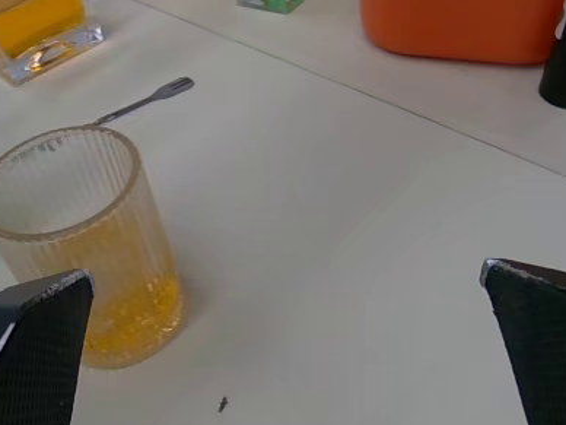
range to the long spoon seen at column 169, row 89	43.2 centimeters
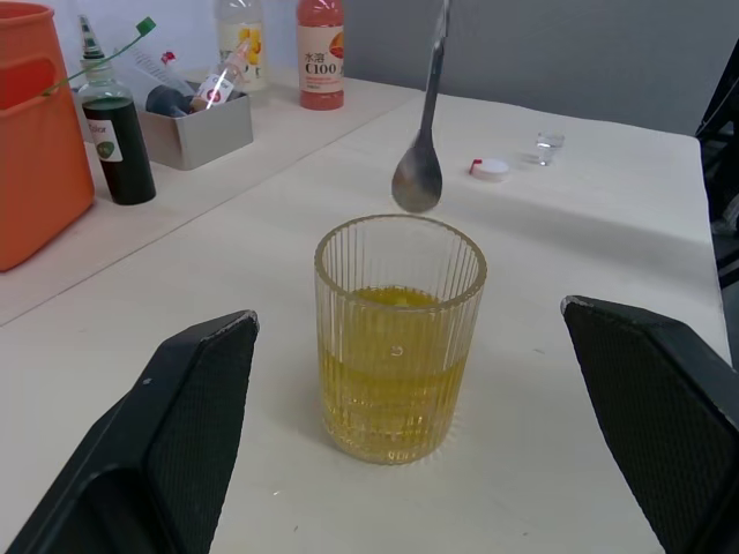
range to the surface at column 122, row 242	35.4 centimeters
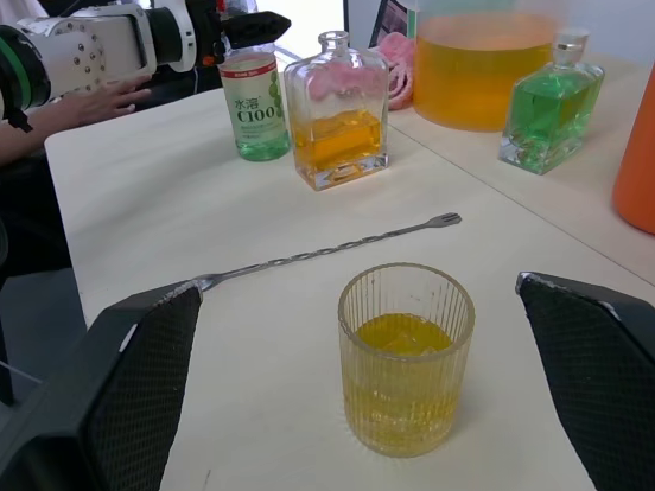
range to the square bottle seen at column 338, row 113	45.8 centimeters
